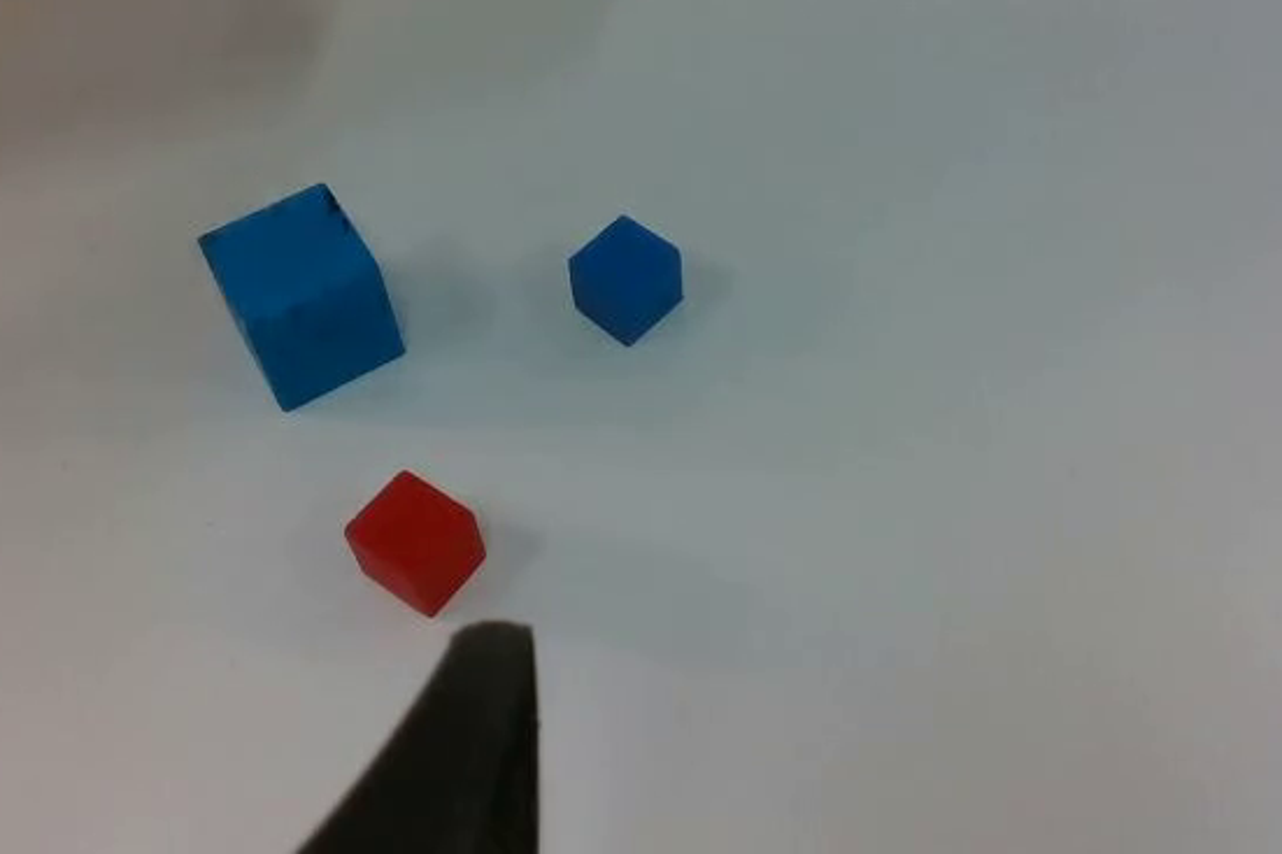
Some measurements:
- To increase the gap between the small red cube @ x=415, y=538 and the small blue block @ x=627, y=271 by moving only the small red cube @ x=415, y=538, do I sweep it right or left in the image?
A: right
B: left
- B
- After rotating the image 180 degrees, would the small red cube @ x=415, y=538 be shown lower than the small blue block @ x=627, y=271?
A: yes
B: no
- B
- If the box drawn around the small blue block @ x=627, y=271 is expanded until it covers the big blue block @ x=301, y=282 too, which vertical edge of the box stays where it was, the right or left one?
A: left
B: right
- B
- To crop the small red cube @ x=415, y=538 out of the photo while keeping the big blue block @ x=301, y=282, which edge should you trim from: top or bottom?
A: bottom
B: top
- A
